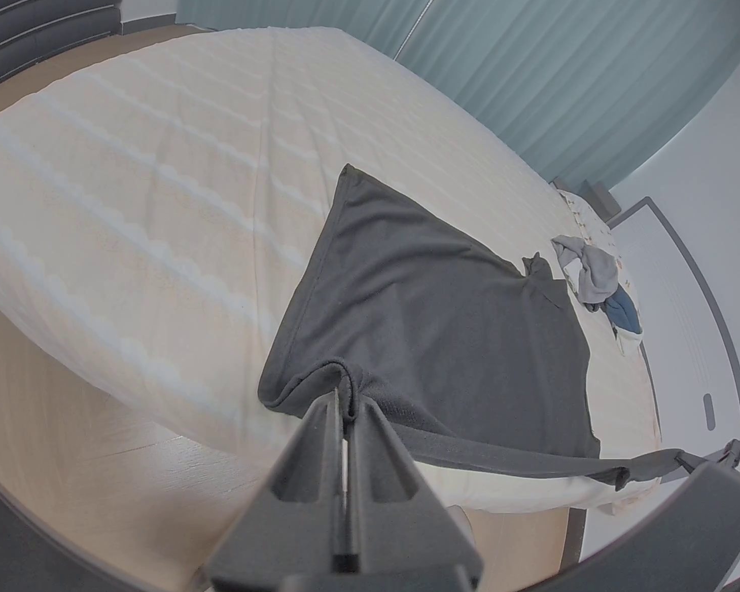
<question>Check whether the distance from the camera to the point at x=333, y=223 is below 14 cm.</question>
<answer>No.</answer>
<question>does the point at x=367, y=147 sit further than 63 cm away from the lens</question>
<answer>No.</answer>
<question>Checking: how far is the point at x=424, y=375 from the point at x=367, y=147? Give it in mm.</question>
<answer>366 mm.</answer>
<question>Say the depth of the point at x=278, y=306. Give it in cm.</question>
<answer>21.4 cm.</answer>
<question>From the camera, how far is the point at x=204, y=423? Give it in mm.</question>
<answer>168 mm.</answer>
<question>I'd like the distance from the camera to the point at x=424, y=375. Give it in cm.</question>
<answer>25.5 cm.</answer>
